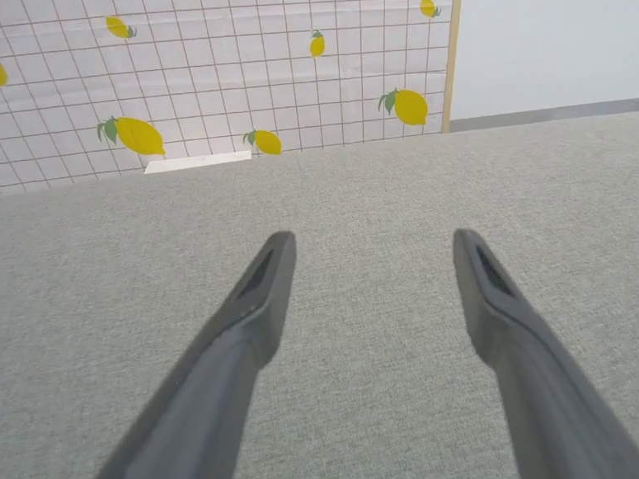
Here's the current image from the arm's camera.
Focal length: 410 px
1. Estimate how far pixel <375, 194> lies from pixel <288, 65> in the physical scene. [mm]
approximately 598 millimetres
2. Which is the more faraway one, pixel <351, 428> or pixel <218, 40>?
pixel <218, 40>
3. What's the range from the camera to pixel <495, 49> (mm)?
approximately 1022 millimetres
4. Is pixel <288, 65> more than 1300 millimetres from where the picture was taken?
no
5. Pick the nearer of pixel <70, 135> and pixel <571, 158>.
pixel <571, 158>
